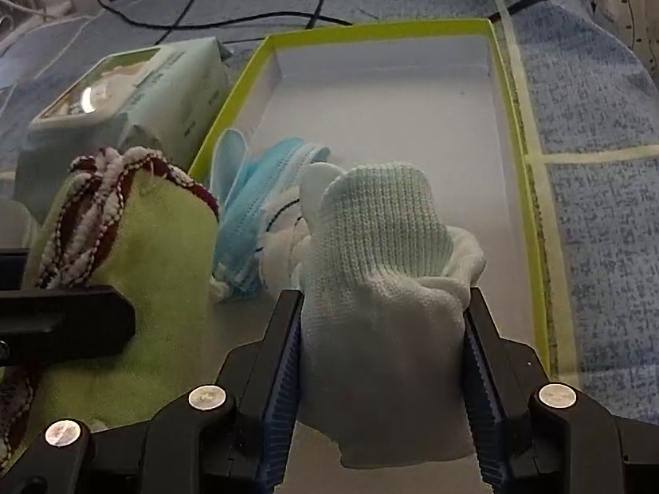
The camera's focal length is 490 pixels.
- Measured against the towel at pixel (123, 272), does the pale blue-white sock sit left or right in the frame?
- right
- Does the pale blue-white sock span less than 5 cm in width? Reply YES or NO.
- YES
